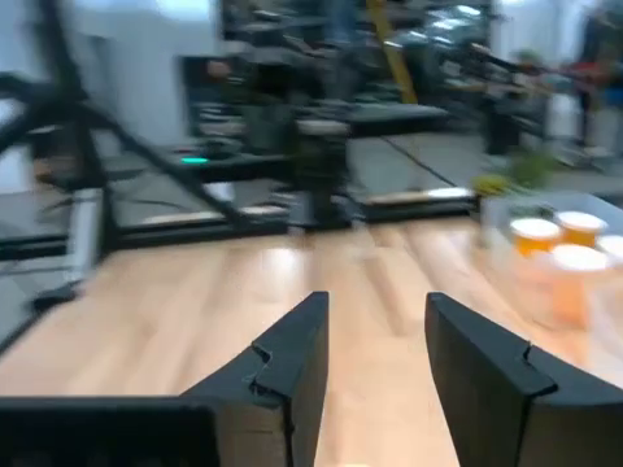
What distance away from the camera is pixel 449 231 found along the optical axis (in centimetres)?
65.8

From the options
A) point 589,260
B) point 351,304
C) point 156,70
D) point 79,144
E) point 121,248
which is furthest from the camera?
point 156,70

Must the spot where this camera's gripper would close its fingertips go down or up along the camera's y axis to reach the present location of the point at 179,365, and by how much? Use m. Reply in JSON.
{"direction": "down", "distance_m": 0.105}

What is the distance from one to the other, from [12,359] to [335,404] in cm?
33.4

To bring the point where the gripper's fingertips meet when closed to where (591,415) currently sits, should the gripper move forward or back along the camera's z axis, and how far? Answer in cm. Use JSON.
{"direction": "back", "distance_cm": 6.3}

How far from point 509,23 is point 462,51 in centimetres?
55.0

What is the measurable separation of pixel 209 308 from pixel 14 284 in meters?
0.31

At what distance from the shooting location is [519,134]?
4381 millimetres

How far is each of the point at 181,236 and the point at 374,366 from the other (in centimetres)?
44.8

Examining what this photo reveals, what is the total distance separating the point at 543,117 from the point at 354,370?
4852 millimetres

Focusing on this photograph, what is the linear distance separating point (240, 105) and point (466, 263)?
0.35 m

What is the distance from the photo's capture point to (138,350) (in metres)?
0.43

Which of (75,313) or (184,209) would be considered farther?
(184,209)

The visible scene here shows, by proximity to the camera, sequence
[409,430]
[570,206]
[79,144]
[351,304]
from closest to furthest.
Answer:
[409,430] → [351,304] → [570,206] → [79,144]

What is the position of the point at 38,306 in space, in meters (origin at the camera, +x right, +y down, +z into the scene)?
(-0.335, 0.091, 0.540)

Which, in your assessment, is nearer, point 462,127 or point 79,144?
point 79,144

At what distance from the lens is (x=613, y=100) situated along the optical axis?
3809 mm

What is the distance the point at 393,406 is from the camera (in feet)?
1.05

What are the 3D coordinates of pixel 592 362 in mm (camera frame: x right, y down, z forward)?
(243, 112, 341)

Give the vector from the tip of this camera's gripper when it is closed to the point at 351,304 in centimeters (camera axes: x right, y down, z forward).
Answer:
(2.7, 6.2, 36.9)

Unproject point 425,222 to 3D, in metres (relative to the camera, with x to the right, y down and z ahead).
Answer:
(0.196, -0.019, 0.708)

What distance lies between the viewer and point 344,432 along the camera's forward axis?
30.3 cm

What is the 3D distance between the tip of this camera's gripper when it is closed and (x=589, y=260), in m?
0.35

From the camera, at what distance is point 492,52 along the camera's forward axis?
15.089ft

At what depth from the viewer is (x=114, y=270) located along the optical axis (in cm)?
63.3

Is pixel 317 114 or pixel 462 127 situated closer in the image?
pixel 317 114

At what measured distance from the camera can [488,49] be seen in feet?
15.12
